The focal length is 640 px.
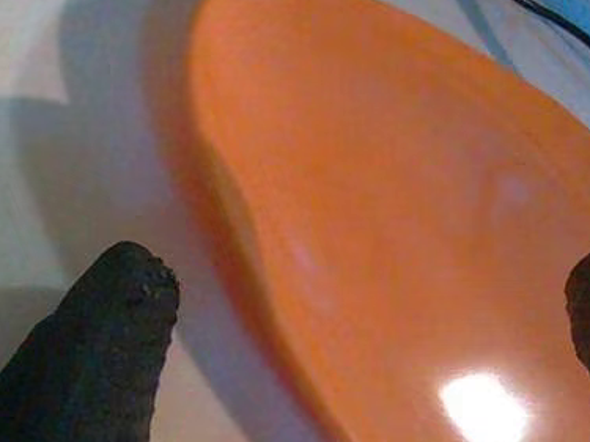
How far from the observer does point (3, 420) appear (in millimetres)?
62

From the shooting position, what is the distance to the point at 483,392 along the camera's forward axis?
15.4 cm

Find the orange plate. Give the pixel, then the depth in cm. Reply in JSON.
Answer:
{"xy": [436, 321], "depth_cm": 16.0}

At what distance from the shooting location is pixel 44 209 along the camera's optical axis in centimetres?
12.0

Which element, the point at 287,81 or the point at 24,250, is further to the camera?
the point at 287,81

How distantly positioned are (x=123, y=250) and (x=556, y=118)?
0.22 m

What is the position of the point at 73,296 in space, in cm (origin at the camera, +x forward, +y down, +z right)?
(8.0, 1.0, -2.8)

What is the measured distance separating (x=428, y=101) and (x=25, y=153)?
0.457 ft

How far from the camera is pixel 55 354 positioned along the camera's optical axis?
0.07 meters

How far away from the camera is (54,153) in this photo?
129mm

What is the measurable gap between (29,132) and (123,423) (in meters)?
0.08

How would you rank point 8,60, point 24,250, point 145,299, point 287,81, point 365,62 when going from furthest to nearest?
point 365,62
point 287,81
point 8,60
point 24,250
point 145,299

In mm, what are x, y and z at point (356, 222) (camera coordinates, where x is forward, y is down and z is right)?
(161, 1, 16)

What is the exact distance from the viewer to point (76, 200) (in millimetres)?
125

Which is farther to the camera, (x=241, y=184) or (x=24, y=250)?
(x=241, y=184)

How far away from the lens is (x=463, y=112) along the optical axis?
0.757ft

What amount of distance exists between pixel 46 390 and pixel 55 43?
0.10 metres

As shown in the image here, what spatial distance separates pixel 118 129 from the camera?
0.14 metres
